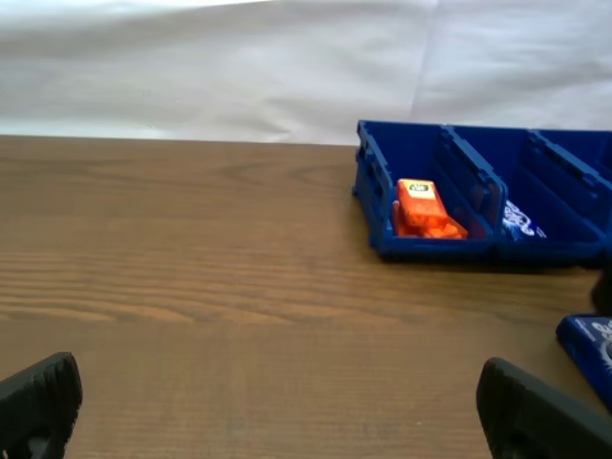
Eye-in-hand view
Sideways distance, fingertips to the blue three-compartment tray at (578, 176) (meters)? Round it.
right by 0.27 m
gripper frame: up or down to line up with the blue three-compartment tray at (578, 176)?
down
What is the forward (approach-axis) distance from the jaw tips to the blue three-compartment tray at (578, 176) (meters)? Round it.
0.31 m
